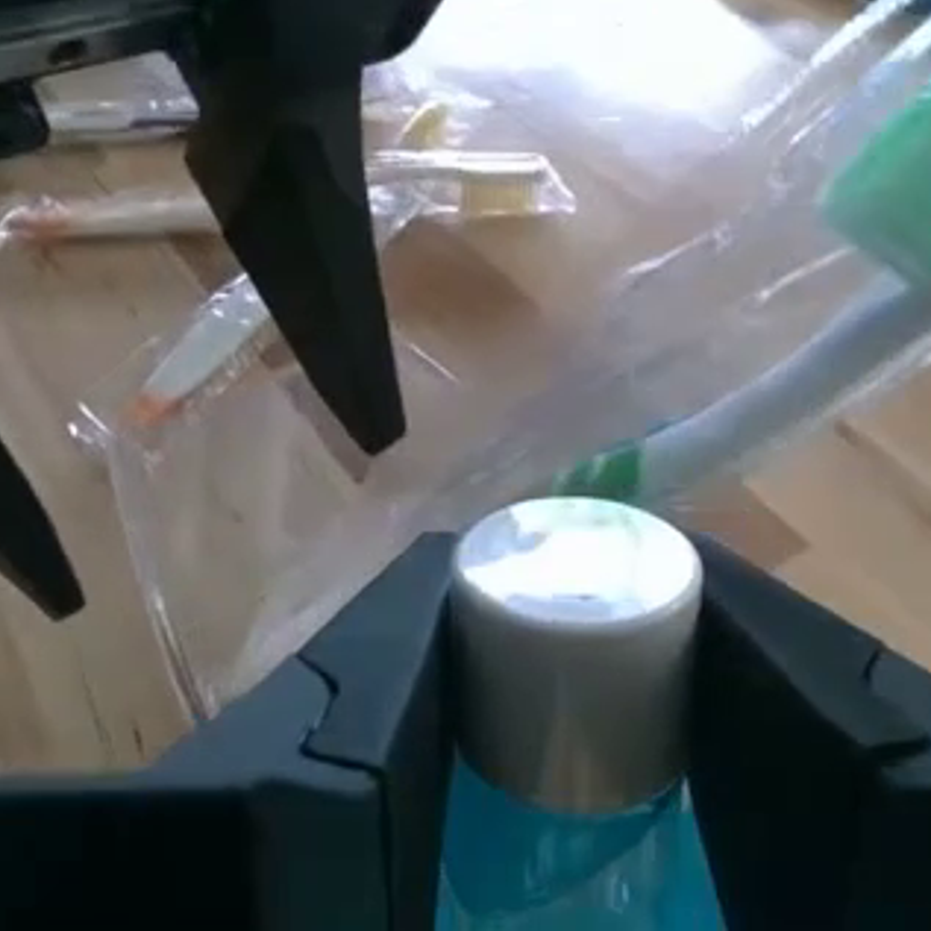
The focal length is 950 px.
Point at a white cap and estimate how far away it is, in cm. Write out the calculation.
Position in the image: (571, 565)
Edges: (556, 807), (584, 500)
Size in pixels = √((584 - 556)² + (807 - 500)²) = 308 px
Physical size ≈ 2.8 cm
Depth = focal length · physical size / size in pixels = 950 · 2.8 / 308 = 8.6 cm
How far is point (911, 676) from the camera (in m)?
0.07
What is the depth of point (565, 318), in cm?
29.8
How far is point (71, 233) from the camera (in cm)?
31.7
